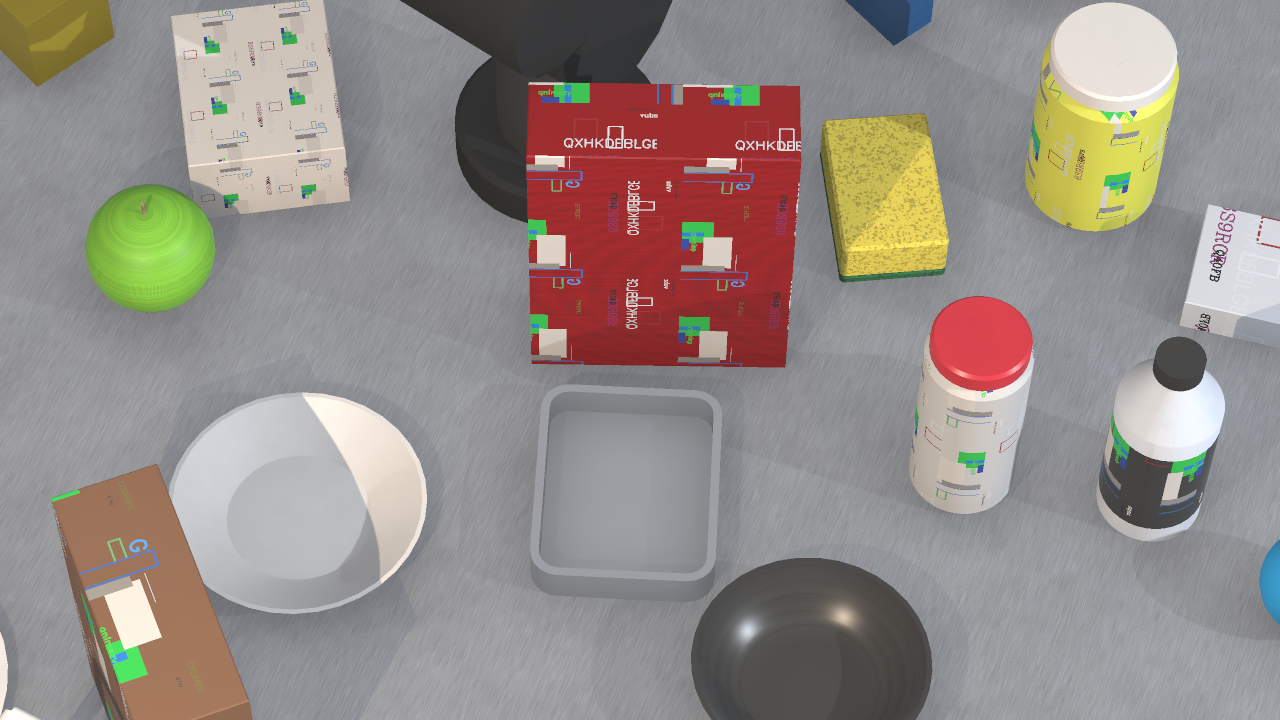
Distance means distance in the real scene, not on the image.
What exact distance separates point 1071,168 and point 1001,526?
240 millimetres

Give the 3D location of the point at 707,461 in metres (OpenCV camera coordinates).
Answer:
(0.042, 0.063, 2.312)

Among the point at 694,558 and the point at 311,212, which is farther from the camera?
the point at 311,212

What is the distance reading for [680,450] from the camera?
7.600 feet

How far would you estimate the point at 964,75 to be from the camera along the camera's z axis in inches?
97.90

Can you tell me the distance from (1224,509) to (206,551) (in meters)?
0.626

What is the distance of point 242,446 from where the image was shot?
90.73 inches

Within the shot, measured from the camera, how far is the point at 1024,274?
2397mm

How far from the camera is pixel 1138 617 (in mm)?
2257

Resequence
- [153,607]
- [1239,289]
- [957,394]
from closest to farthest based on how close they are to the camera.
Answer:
[153,607] → [957,394] → [1239,289]

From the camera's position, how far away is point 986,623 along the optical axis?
7.394 ft

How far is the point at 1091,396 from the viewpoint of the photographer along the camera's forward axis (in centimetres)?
234.6

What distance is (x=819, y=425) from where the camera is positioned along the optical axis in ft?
7.649

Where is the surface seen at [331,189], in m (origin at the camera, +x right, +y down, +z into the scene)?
(-0.200, -0.110, 2.410)

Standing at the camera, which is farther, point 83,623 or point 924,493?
point 924,493

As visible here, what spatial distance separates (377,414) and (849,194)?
13.29 inches

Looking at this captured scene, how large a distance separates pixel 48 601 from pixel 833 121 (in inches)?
23.33
